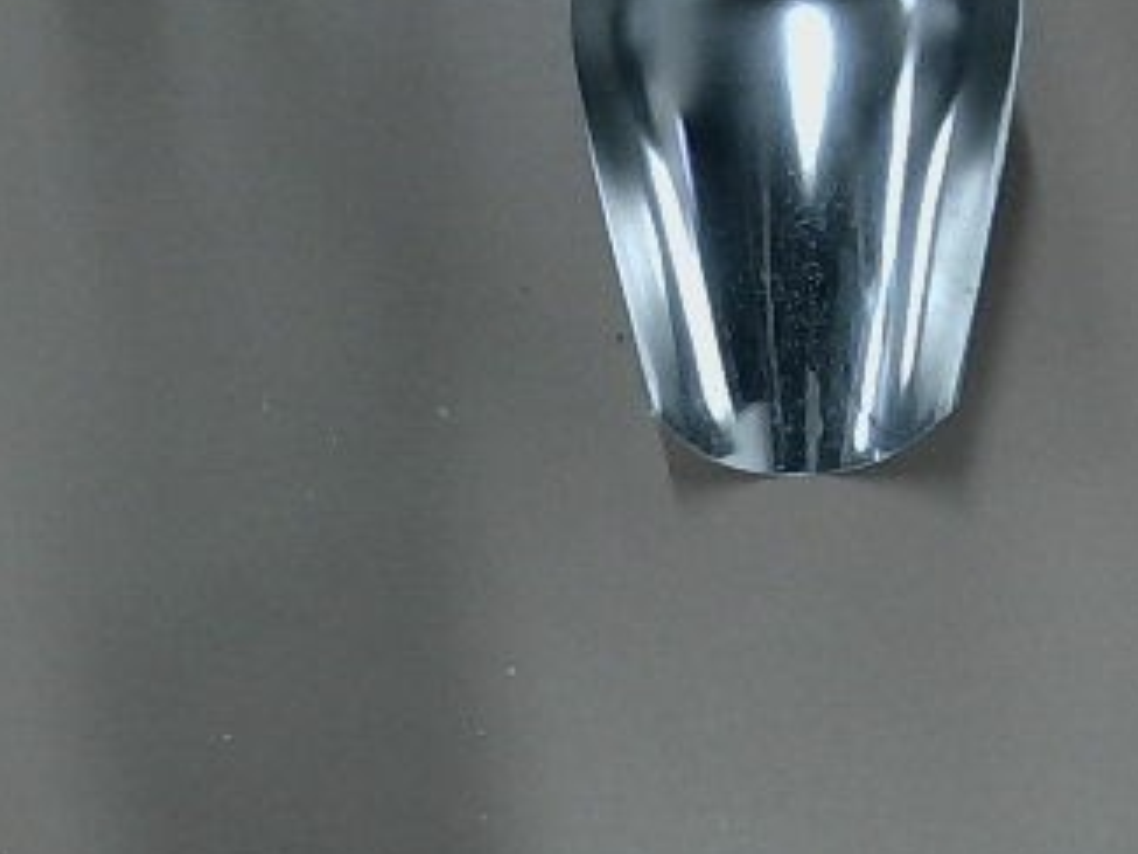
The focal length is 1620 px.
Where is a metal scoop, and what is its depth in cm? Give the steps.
Location: (803, 152)
Endpoints: (579, 87), (1017, 87)
Apparent size = 1017 - 579 = 438 px
Actual size ≈ 9.4 cm
Depth = focal length * actual size / apparent size = 1620 * 9.4 / 438 = 34.8 cm
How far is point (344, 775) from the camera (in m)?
0.39
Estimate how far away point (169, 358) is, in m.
0.39
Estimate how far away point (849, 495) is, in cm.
38.0
